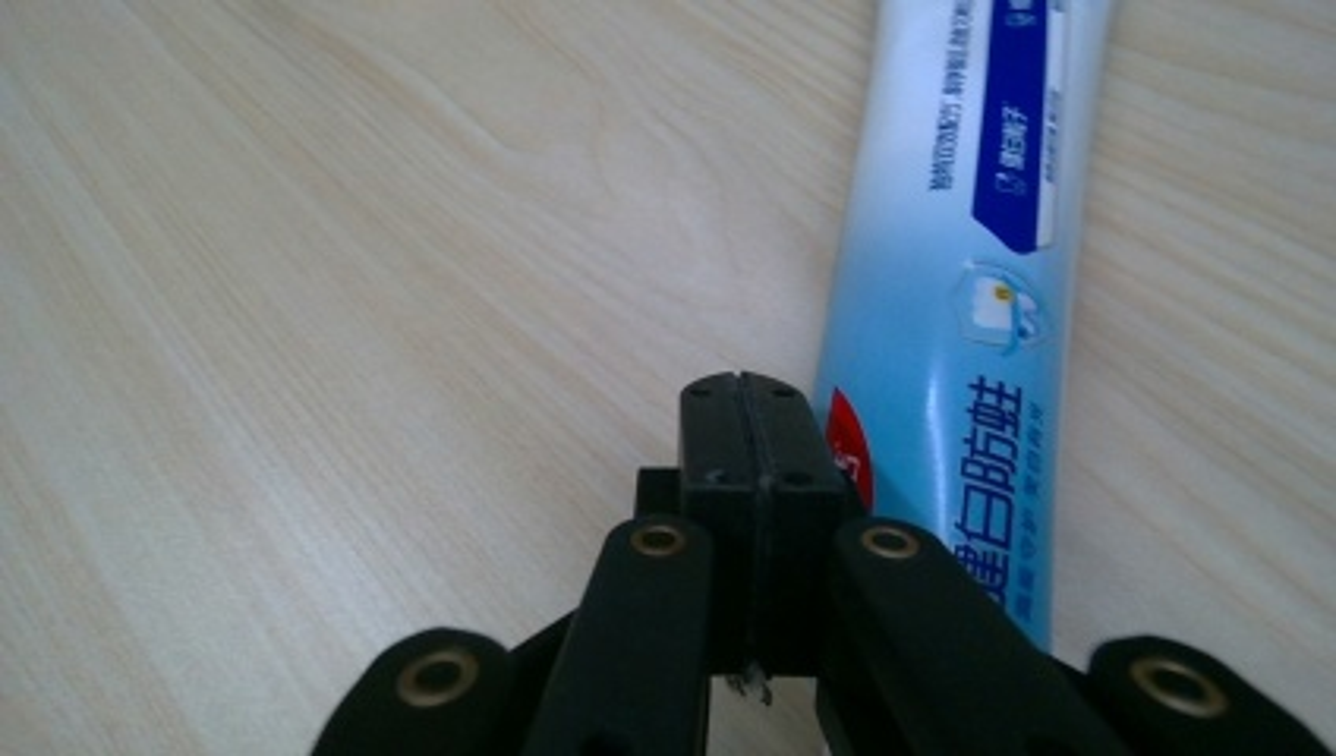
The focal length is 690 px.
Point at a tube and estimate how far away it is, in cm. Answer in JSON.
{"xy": [959, 316], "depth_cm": 11.4}
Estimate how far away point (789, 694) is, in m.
0.098
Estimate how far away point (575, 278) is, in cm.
15.2
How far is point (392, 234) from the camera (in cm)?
16.1
